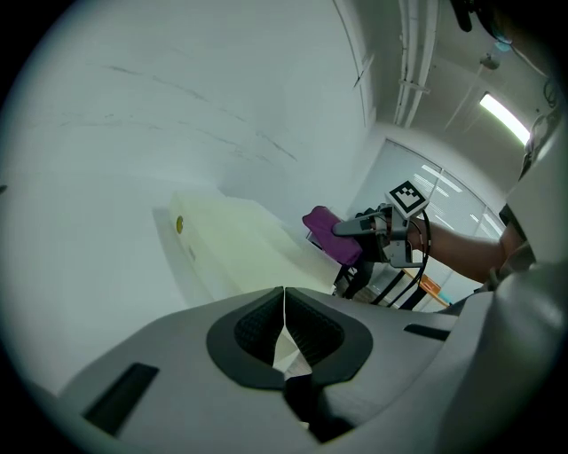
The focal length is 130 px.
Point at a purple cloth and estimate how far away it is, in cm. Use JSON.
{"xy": [343, 249], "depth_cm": 25.4}
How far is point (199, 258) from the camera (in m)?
0.18
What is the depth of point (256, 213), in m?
0.36
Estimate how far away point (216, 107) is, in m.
0.37
